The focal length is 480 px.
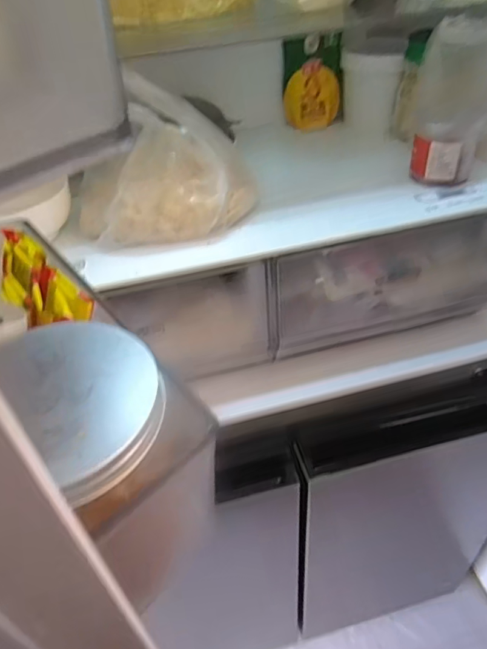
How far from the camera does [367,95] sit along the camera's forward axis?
831 mm

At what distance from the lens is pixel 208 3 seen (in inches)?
24.27

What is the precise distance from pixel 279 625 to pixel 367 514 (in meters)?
0.36

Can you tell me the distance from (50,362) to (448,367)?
735mm

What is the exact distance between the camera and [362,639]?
46.97 inches

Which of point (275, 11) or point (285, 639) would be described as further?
point (285, 639)

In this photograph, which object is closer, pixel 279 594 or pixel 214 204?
pixel 214 204

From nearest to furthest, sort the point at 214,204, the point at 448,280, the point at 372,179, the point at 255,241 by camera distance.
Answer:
the point at 214,204 → the point at 255,241 → the point at 448,280 → the point at 372,179

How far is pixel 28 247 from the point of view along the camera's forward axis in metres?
0.37

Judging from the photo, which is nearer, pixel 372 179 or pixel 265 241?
pixel 265 241

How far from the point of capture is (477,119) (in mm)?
612

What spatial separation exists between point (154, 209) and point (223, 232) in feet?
0.30

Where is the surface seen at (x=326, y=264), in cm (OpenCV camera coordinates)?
(11.5, -8.2, 66.0)

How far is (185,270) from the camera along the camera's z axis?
60.8 cm

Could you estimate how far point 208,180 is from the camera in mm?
576

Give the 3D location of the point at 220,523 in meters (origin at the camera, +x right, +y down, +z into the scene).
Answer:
(-0.060, 0.516, 1.237)

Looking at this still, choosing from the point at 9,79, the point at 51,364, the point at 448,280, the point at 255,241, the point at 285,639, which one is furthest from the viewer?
the point at 285,639

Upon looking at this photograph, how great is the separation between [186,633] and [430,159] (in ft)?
3.87

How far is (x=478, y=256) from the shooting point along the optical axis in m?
0.75

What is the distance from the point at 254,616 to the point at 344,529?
0.32m

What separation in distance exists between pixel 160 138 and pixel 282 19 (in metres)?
0.23

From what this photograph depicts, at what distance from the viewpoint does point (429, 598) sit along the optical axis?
1.28 meters

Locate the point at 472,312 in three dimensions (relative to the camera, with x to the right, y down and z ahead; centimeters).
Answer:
(37.9, -2.0, 79.1)
